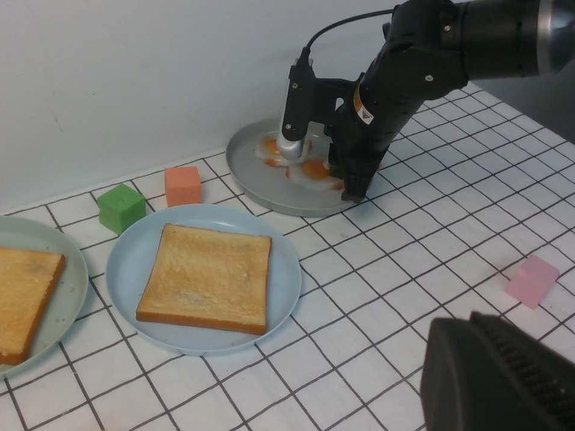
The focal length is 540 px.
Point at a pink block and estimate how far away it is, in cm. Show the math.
Position in the image: (533, 280)
Edges: (519, 300), (546, 262)
Apparent size = √((546 - 519)² + (300 - 262)²) = 47 px
True size ≈ 4.8 cm
Distance = focal length · true size / apparent size = 540 · 4.8 / 47 = 55.1 cm
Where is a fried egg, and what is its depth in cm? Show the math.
Position in the image: (306, 174)
Edges: (315, 158), (315, 190)
Apparent size = 190 - 158 = 32 px
True size ≈ 4.2 cm
Distance = focal length · true size / apparent size = 540 · 4.2 / 32 = 70.9 cm
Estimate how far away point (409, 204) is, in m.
0.676
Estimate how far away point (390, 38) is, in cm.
43.3
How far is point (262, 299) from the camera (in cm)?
50.5
